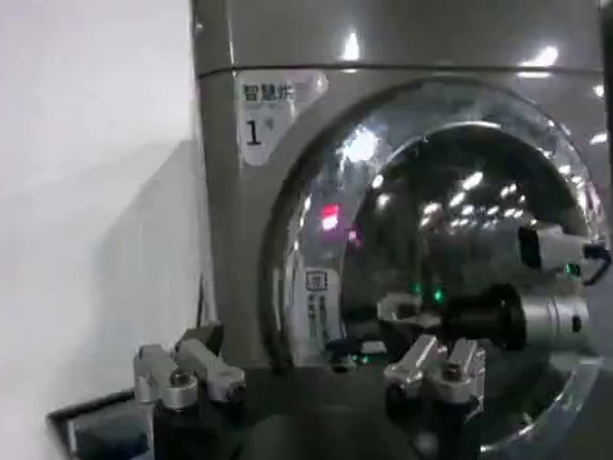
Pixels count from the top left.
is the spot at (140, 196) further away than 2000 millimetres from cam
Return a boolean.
false
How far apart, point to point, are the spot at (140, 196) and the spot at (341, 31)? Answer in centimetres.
My estimate is 69.7 centimetres.
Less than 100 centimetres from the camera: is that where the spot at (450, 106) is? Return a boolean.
true
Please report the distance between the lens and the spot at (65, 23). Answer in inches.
The camera is 39.3 inches from the spot at (65, 23).
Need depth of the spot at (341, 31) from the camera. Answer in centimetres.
Estimated at 55.1 centimetres.
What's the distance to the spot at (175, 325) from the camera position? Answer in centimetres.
It's roughly 104.0 centimetres from the lens.
